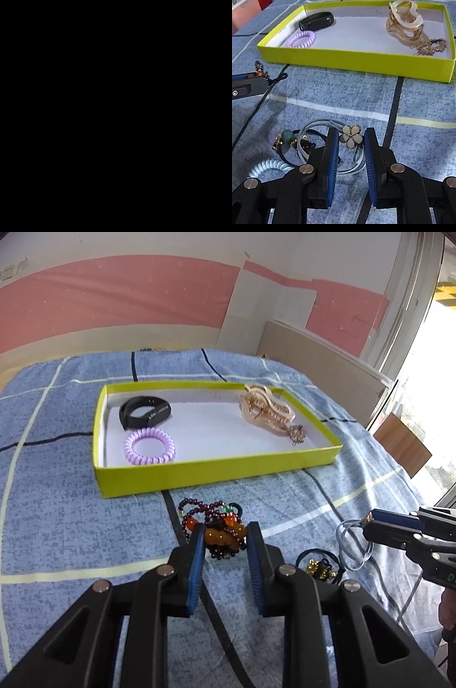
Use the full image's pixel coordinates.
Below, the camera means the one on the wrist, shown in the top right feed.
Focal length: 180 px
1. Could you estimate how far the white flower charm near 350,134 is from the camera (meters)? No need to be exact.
0.12
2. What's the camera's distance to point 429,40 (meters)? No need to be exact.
0.22
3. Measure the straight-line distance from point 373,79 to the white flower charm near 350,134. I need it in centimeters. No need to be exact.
10
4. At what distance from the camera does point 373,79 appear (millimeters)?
205
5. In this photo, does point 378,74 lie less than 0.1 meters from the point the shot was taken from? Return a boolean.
False
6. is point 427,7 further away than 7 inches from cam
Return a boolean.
True
